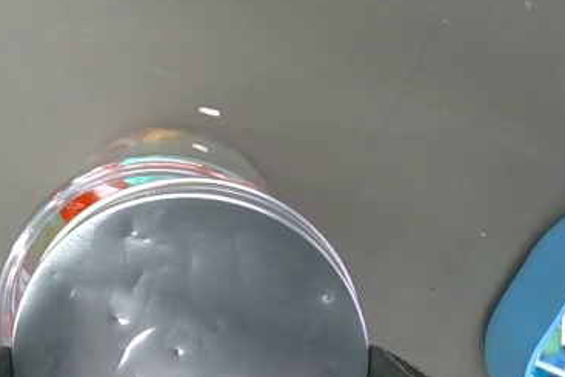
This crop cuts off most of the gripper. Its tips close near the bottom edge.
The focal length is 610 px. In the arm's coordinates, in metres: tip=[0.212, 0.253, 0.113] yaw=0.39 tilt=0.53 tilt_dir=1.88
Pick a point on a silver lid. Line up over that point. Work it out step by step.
Silver lid: at (193, 356)
Where the gripper would land: (189, 362)
Gap right in the picture ≈ 0.001 m
Gap up in the picture ≈ 0.004 m
Picture right, in the arm's axes = (cos(yaw), sin(yaw)) = (cos(0.39), sin(0.39)) = (0.925, 0.380)
Picture up, in the arm's axes = (-sin(yaw), cos(yaw)) = (-0.380, 0.925)
Move = gap right · picture right + gap up · picture up = 0.001 · (0.925, 0.380) + 0.004 · (-0.380, 0.925) = (-0.001, 0.004) m
Goal = tip + move = (0.212, 0.253) + (-0.001, 0.004) = (0.211, 0.257) m
Distance to move = √((-0.001)² + 0.004²) = 0.004 m
Lined up to begin with (within 0.02 m)? 0.004 < 0.02, so yes
